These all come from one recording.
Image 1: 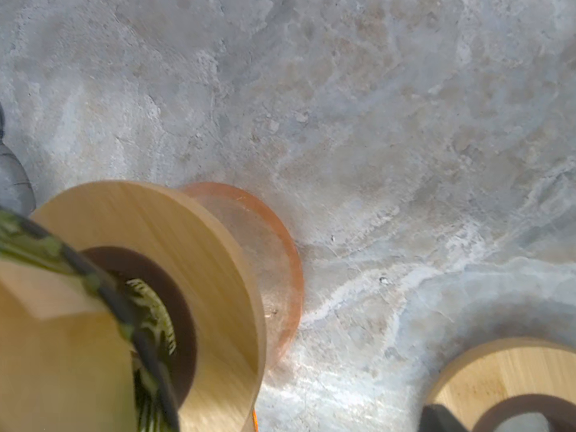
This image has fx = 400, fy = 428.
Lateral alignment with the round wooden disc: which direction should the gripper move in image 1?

right

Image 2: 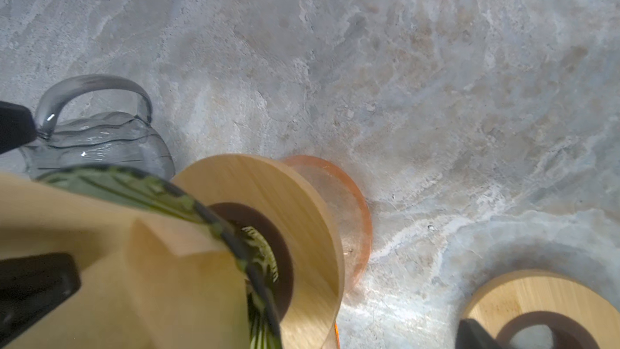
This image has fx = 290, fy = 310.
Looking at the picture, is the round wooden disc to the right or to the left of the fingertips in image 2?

right

